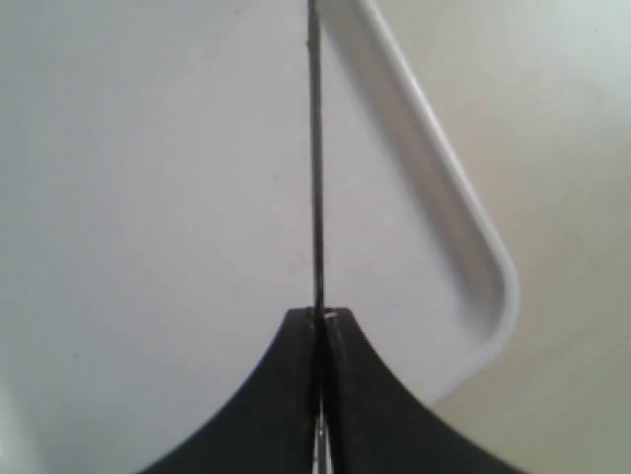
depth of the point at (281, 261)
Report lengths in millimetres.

~181mm

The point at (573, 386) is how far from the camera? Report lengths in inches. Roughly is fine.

~8in

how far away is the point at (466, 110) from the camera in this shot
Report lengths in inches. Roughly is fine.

~8in

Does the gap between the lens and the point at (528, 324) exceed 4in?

yes

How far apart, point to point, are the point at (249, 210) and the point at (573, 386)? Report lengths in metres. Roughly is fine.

~0.15m

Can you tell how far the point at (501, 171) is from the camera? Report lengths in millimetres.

~204mm

